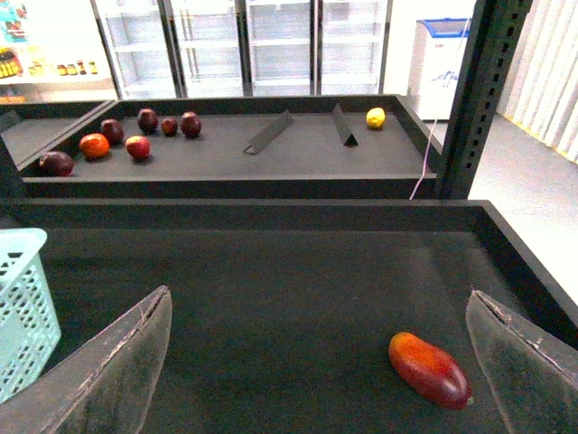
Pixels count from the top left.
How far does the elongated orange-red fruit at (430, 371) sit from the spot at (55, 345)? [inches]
21.7 inches
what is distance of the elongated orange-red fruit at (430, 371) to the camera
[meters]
0.468 meters
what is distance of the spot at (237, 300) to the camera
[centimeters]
64.6 centimeters
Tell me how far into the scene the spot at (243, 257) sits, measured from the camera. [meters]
0.746 meters
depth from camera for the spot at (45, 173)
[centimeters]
102.1 centimeters
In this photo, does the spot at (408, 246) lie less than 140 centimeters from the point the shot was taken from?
Yes
